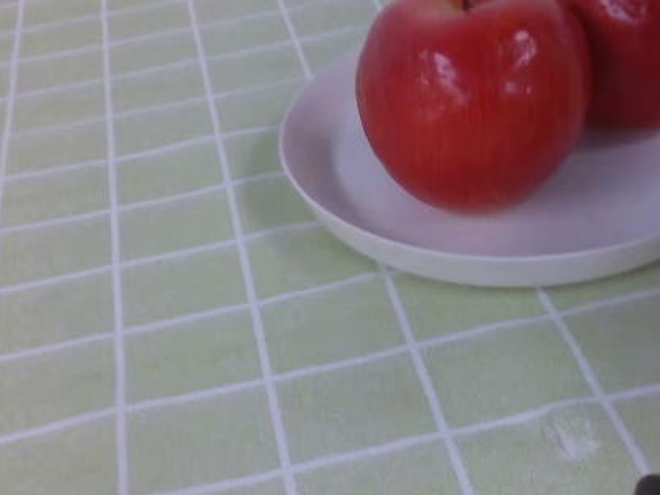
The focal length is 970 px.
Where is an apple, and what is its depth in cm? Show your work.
Location: (472, 65)
Endpoints: (387, 172), (556, 2)
Apparent size = sqrt((556 - 387)**2 + (172 - 2)**2) = 240 px
Physical size ~ 7.7 cm
Depth = focal length * physical size / apparent size = 970 * 7.7 / 240 = 31.1 cm
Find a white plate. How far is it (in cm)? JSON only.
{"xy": [633, 196], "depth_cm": 35.3}
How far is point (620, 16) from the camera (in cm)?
33.9
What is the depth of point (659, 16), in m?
0.34
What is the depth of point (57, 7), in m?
0.57
